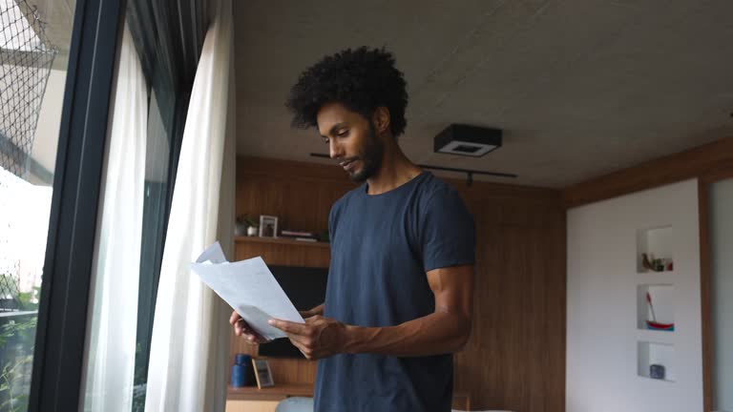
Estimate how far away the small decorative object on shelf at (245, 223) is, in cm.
545.3
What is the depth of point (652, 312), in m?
5.055
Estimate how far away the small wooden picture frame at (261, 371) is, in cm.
522.3
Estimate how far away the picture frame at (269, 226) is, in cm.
549.6
